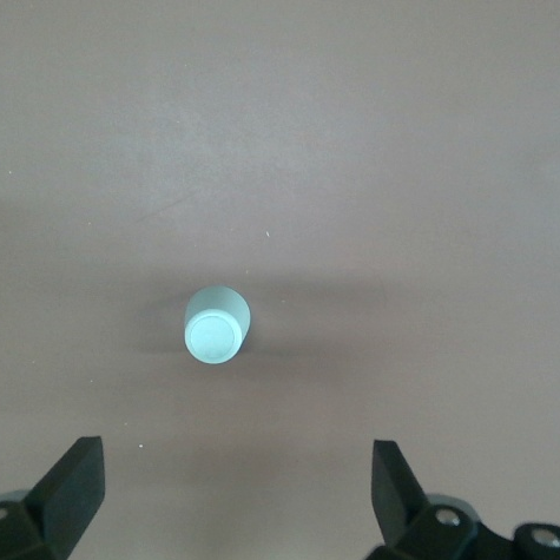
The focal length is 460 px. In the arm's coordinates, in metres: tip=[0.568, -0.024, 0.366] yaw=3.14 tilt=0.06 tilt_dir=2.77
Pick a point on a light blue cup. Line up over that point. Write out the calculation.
Light blue cup: at (218, 317)
Spot straight below the gripper: (242, 293)
Error right in the picture ≈ -0.023 m
Error up in the picture ≈ -0.009 m
Picture right, in the arm's axes = (cos(yaw), sin(yaw)) = (cos(3.14), sin(3.14)) = (-1.000, 0.002)
Picture up, in the arm's axes = (-sin(yaw), cos(yaw)) = (-0.002, -1.000)
Move = error right * picture right + error up * picture up = -0.023 * (-1.000, 0.002) + (-0.009) * (-0.002, -1.000) = (0.023, 0.009) m
Target = tip + move = (0.568, -0.024) + (0.023, 0.009) = (0.591, -0.015) m
Length of the move = sqrt(0.023^2 + 0.009^2) = 0.025 m
Lined up before moving (within 0.02 m)? 0.025 >= 0.02, so no
